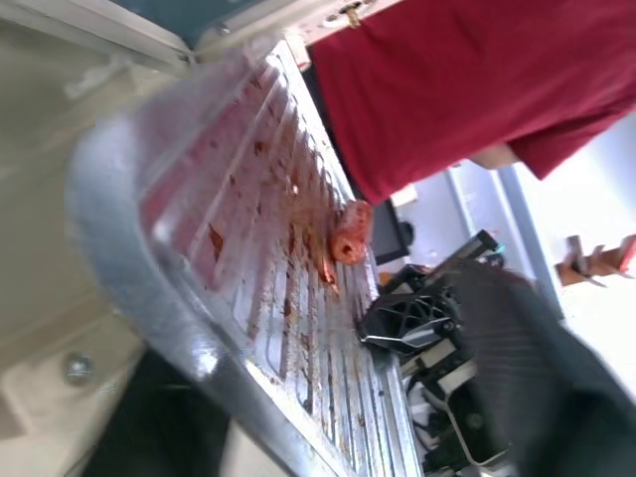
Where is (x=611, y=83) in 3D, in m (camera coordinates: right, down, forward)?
(0.479, -0.256, 0.637)

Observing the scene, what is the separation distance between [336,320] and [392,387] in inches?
1.96

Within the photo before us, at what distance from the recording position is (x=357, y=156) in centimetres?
82.7

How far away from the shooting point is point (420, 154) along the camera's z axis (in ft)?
2.644

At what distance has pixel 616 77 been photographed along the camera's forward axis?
62.8 centimetres

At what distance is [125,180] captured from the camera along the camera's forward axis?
6.3 cm

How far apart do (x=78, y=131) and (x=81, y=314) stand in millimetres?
89

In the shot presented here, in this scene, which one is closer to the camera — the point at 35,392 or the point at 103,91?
the point at 35,392

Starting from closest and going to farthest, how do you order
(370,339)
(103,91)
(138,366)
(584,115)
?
(138,366)
(370,339)
(103,91)
(584,115)

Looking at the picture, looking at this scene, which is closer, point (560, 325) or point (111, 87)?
point (560, 325)

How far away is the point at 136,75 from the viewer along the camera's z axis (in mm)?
246

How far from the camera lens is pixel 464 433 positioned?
0.205m

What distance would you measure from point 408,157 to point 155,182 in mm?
789

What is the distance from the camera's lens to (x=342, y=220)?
191 millimetres

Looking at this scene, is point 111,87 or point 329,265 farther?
point 111,87

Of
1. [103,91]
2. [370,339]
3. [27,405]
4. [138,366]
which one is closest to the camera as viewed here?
[138,366]

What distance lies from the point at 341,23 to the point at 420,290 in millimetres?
189

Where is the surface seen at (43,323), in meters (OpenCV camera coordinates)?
(-0.100, 0.030, 0.141)

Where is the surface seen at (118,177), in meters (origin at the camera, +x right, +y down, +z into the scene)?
(-0.032, -0.010, 0.062)

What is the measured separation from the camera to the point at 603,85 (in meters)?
0.640

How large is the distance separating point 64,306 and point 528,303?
0.158 m

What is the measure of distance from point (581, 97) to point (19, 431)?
0.818 metres

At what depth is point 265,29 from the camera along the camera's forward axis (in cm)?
24.5
